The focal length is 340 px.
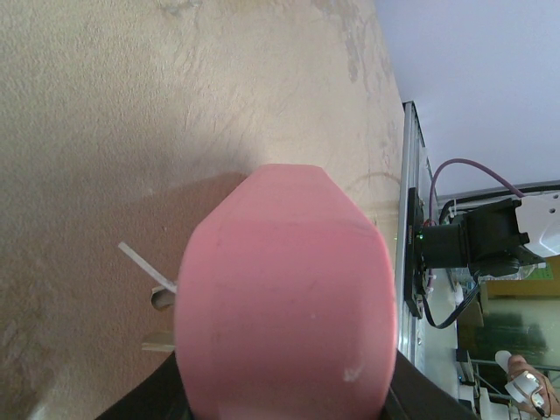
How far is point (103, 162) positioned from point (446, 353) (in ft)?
2.59

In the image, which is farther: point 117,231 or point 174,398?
point 117,231

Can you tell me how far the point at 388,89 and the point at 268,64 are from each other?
1.158ft

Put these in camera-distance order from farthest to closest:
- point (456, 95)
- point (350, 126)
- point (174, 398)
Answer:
point (456, 95) → point (350, 126) → point (174, 398)

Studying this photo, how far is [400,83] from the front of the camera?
0.64 metres

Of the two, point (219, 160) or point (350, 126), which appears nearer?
point (219, 160)

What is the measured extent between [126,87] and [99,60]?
0.01m

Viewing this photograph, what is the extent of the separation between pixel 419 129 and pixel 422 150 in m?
0.04

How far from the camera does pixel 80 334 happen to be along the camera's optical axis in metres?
0.09

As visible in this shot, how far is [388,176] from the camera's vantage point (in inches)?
17.13

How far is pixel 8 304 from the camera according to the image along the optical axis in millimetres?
80

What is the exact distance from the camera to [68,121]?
97 mm

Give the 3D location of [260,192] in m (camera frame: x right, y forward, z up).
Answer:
(-0.006, 0.093, 0.005)

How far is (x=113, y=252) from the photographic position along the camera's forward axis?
0.10 meters

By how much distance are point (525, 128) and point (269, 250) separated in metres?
0.81

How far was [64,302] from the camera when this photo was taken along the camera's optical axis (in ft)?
0.30

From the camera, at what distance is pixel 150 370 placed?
111 millimetres

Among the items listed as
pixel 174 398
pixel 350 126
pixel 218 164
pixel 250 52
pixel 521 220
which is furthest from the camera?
pixel 521 220

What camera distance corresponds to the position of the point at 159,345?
0.374 feet

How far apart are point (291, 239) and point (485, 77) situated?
69.5cm

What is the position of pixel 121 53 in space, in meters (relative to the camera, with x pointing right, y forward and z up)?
(-0.054, 0.115, 0.053)

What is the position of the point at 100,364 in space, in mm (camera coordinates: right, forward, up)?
(-52, 97, -44)
